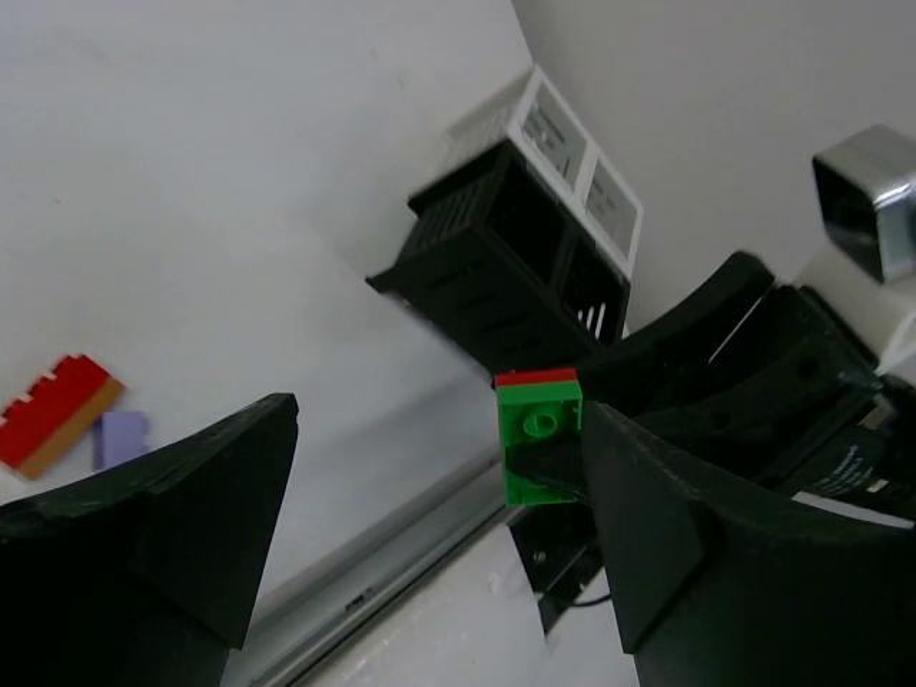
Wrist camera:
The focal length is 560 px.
(1) Relative to the gripper's fingertips, what are the x, y and z of the brown strip? Camera axes x right, y down, z forward; units centimetres.
Solution: (-18.7, 1.1, 15.3)
